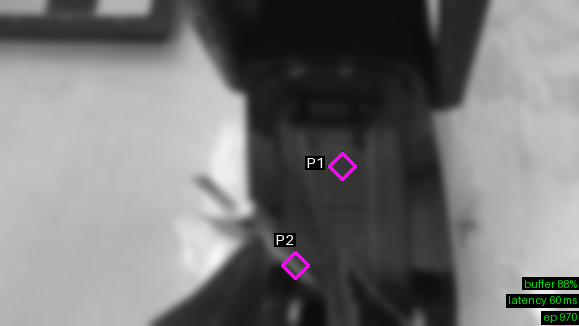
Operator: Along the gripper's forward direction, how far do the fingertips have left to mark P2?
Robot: 0.9 in.
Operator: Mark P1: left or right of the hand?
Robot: Right.
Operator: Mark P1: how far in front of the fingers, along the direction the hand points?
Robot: 0.6 in.
